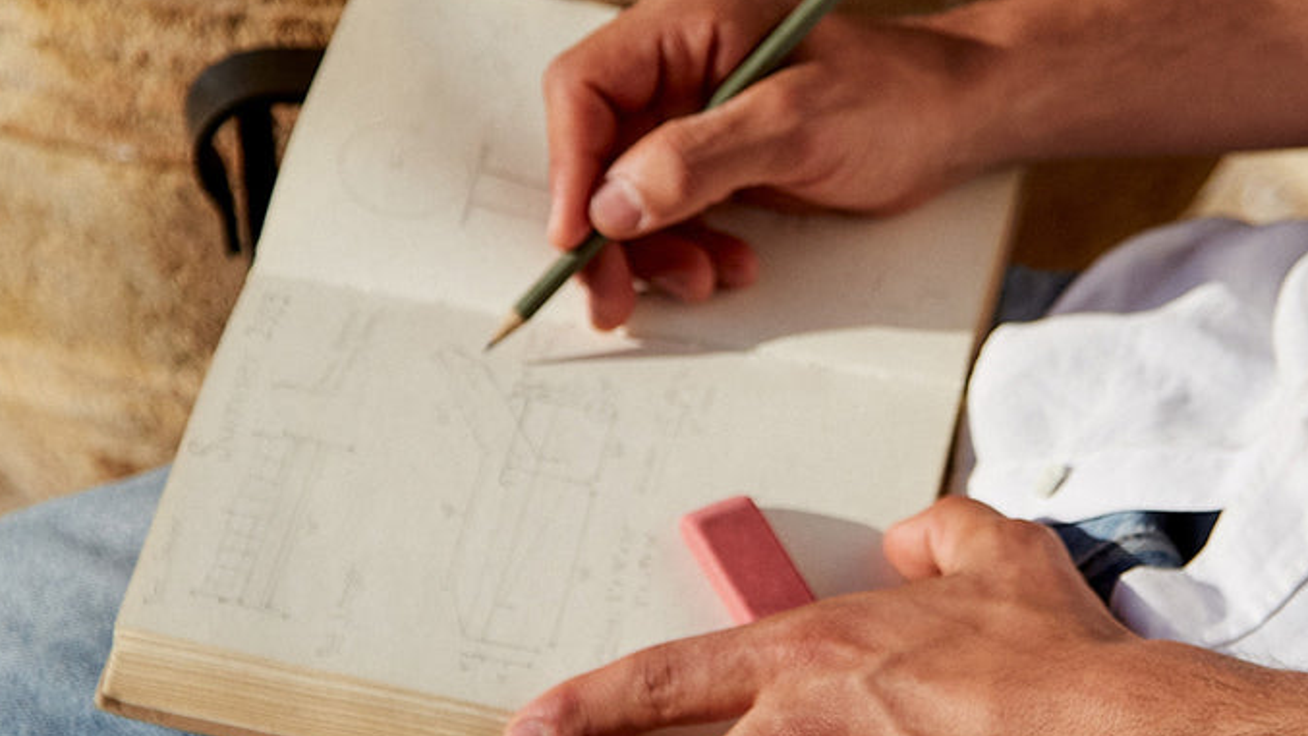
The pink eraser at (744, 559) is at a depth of 71.1 centimetres.
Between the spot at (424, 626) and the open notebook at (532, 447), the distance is 6.2 centimetres.
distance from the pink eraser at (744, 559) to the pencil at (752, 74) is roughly 14.8 centimetres
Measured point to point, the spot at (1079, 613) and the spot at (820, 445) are 9.5 centimetres apart.
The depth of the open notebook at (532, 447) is 72.9 centimetres.
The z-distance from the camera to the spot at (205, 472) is 71.2 centimetres.
